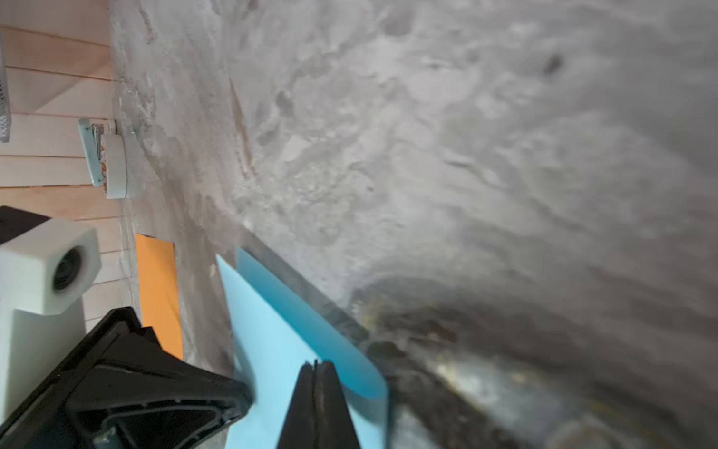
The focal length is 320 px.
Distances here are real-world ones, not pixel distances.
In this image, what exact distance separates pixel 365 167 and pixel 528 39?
0.162 ft

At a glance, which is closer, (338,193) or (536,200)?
(536,200)

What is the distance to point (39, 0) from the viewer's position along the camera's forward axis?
0.41 metres

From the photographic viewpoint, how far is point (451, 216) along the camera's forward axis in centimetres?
8.1

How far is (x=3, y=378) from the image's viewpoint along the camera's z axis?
0.12m

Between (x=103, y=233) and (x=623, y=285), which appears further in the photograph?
(x=103, y=233)

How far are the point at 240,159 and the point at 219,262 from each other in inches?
2.55

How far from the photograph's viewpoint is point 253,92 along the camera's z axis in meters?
0.14

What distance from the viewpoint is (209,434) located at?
0.520 feet

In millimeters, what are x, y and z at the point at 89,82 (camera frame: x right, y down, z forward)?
(-466, -228, 485)

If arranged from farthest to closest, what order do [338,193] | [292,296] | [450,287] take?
[292,296]
[338,193]
[450,287]

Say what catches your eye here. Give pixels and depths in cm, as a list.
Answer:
- soft rounded bend (355, 373): 10.7 cm

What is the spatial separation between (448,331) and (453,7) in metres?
0.07

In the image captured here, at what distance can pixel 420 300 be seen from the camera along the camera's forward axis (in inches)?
3.55

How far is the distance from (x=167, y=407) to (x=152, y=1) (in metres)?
0.30

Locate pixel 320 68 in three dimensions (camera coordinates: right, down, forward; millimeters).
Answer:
(-14, -51, 107)

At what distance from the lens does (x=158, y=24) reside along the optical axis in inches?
9.65

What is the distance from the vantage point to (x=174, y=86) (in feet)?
0.75
